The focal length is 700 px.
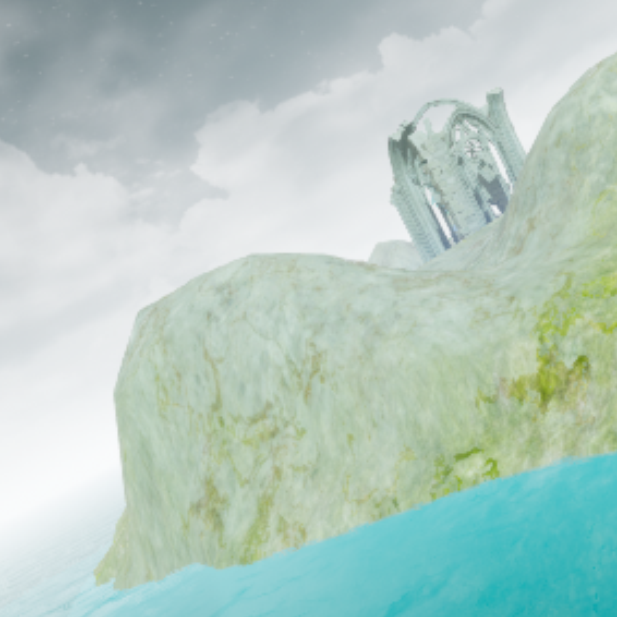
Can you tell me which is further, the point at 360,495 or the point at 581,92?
the point at 581,92

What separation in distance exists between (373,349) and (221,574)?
7558 millimetres

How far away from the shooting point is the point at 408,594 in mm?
13579

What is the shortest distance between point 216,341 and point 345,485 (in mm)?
7376

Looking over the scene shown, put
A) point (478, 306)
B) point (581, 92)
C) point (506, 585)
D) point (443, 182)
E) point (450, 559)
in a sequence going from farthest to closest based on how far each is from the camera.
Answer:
point (443, 182)
point (581, 92)
point (478, 306)
point (450, 559)
point (506, 585)

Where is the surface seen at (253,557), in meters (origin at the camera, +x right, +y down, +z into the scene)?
(-1.45, 6.71, 17.90)

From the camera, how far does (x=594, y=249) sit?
1691cm

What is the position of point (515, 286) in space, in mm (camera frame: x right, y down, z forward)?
(5131, -422, 17380)

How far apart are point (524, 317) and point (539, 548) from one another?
5.63 meters

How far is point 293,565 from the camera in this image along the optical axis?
16629 millimetres

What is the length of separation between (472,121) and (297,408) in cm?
3337

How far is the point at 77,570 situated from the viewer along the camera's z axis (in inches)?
2087

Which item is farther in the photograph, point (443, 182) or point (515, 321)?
point (443, 182)

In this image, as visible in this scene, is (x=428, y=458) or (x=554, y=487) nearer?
(x=554, y=487)

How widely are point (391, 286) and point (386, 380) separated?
11.7 feet

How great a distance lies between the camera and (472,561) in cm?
1335

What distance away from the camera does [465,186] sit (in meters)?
46.4

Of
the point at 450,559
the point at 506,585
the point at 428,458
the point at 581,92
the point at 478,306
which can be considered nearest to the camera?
the point at 506,585

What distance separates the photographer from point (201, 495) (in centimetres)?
2096

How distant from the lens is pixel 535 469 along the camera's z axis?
13.8m

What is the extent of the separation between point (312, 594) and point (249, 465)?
529 cm

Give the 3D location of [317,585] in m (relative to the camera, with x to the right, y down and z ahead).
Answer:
(0.21, 6.50, 15.47)

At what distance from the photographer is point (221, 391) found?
21.7 metres
